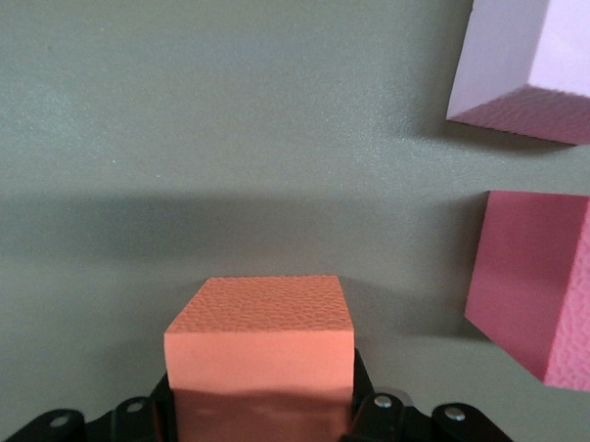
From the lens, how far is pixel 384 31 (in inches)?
6.23

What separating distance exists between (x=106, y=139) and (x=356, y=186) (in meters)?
0.113

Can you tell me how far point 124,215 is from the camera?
172mm

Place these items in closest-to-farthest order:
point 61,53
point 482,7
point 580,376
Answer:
point 580,376
point 482,7
point 61,53

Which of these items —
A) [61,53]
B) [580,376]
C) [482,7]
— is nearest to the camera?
[580,376]

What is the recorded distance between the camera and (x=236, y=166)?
0.549 feet

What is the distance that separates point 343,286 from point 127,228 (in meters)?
0.102

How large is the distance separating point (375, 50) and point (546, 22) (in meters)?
0.070

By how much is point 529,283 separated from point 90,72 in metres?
0.191

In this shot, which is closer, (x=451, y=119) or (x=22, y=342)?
(x=451, y=119)

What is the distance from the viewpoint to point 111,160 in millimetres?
169

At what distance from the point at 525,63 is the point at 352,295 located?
110 mm

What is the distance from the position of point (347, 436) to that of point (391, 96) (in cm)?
13.0

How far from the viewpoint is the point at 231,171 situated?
0.168m

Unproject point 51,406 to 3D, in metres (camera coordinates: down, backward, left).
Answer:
(0.092, -0.185, 0.121)

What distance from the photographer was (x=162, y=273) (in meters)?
0.175

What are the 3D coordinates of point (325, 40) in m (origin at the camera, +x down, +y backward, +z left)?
(-0.076, -0.159, -0.013)

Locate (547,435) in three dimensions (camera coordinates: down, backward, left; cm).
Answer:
(10.3, -17.9, -12.1)

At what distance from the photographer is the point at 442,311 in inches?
6.74

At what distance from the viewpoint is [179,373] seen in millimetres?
118

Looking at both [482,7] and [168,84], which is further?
[168,84]

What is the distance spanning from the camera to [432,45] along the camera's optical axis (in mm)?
158
